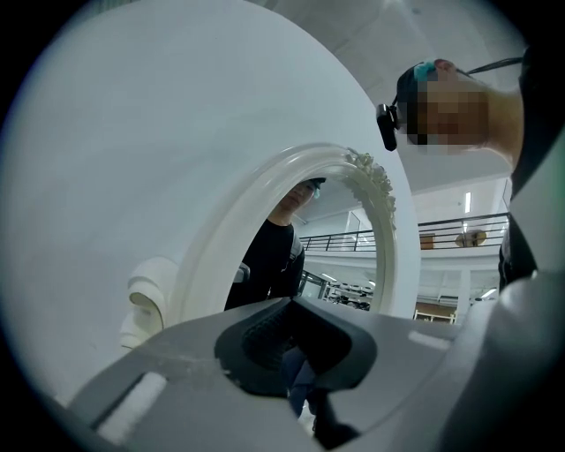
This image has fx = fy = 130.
- Distance, point (218,132) to point (280,144)?
A. 20.6 centimetres
B. 44.8 centimetres
C. 4.4 centimetres
D. 9.5 centimetres
- D
- If you measured from the camera, would point (201,125) or point (280,144) be closer?
A. point (280,144)
B. point (201,125)
- B
- Calculate the distance from point (229,171) to point (201,125).
A. 2.1 centimetres
B. 15.4 centimetres
C. 8.0 centimetres
D. 4.1 centimetres
- C
- In this image, is point (173,207) over 30 centimetres away from the camera?
A. Yes
B. No
- B
- Please compute the straight-line distance between point (369,199) and point (238,207).
A. 73.4 centimetres
B. 37.7 centimetres
C. 143.0 centimetres
D. 278.5 centimetres
- B
- How far does point (229,171) lie from the point of view of this shot?
A. 15.4 centimetres
B. 5.9 centimetres
C. 9.5 centimetres
D. 3.6 centimetres
- A
